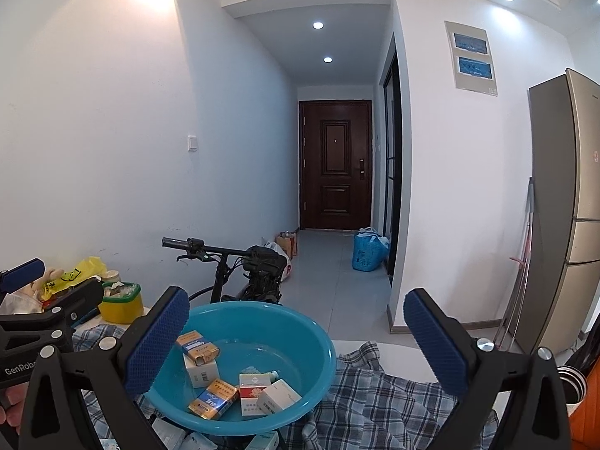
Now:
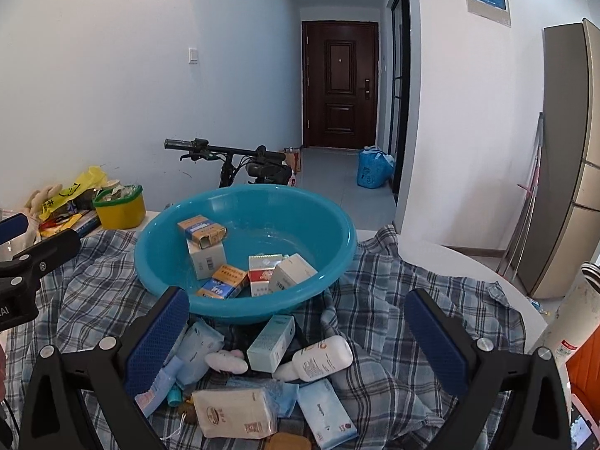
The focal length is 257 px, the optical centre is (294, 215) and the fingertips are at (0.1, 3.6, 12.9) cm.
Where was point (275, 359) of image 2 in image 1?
out of view
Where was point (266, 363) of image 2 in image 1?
out of view
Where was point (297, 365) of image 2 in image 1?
out of view
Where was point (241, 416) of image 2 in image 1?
out of view
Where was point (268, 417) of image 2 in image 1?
out of view
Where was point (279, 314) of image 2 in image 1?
[265, 432]
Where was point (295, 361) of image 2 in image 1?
out of view
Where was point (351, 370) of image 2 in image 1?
out of view
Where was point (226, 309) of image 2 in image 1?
[220, 429]
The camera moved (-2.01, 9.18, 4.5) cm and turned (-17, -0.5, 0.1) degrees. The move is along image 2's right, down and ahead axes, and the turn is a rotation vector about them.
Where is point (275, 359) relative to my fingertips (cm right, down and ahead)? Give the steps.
Same point in image 1: out of view, so can't triangulate
Depth by eye ≈ 23.7 cm
Right of the camera ≈ -2.0 cm
Down from the camera ≈ 15.1 cm
Offset = (right, down, depth) − fingertips = (-2.0, 15.1, 23.7) − (0.1, 3.6, 12.9) = (-2.1, 11.5, 10.8) cm
Between the fingers? no
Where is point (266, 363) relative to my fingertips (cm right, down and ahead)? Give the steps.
Same point in image 1: out of view, so can't triangulate
Depth by eye ≈ 23.2 cm
Right of the camera ≈ -2.8 cm
Down from the camera ≈ 15.3 cm
Offset = (right, down, depth) − fingertips = (-2.8, 15.3, 23.2) − (0.1, 3.6, 12.9) = (-2.9, 11.7, 10.3) cm
Between the fingers? no
